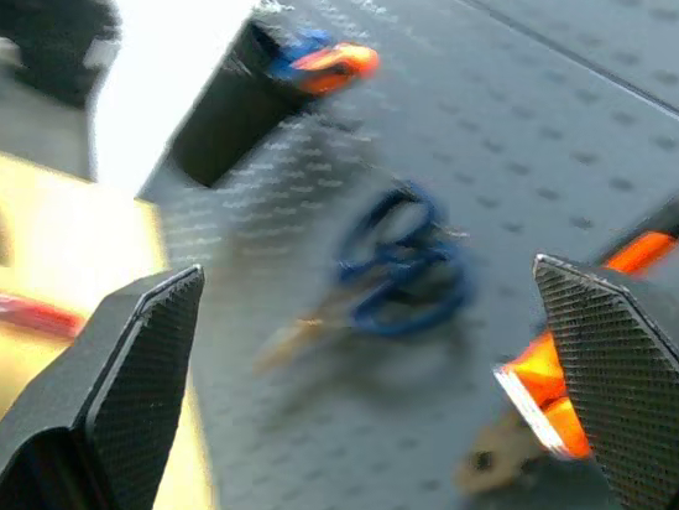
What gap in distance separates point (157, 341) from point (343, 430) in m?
0.257

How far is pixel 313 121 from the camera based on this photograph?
1.357 feet

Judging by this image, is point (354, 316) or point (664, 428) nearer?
point (664, 428)

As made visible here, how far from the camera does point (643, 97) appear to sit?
0.229m

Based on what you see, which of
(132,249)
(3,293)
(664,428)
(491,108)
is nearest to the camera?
(664,428)

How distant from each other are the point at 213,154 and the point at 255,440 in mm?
224

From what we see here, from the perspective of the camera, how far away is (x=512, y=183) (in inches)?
10.37

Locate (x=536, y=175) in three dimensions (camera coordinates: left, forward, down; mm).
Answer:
(-103, 255, -42)

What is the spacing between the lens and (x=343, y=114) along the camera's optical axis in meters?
0.389

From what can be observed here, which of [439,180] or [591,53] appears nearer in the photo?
[591,53]

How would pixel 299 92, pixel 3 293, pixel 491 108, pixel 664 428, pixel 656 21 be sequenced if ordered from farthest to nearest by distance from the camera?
pixel 3 293
pixel 299 92
pixel 491 108
pixel 656 21
pixel 664 428

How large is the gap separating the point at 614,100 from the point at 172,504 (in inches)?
14.96

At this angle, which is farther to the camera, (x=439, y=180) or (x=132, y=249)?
(x=132, y=249)

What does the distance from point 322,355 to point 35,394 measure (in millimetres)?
288

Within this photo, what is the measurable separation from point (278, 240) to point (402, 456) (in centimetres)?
20.7

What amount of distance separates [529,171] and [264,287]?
9.36 inches

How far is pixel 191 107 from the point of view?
362 mm

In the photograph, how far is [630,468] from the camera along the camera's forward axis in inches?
3.02

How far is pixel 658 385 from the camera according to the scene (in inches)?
2.73

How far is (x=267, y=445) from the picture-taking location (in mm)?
367

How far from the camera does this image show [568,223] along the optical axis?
0.237 metres

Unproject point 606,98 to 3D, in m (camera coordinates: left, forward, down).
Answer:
(-0.132, 0.240, -0.077)

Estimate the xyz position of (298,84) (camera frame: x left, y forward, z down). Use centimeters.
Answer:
(2.9, 33.5, -11.8)
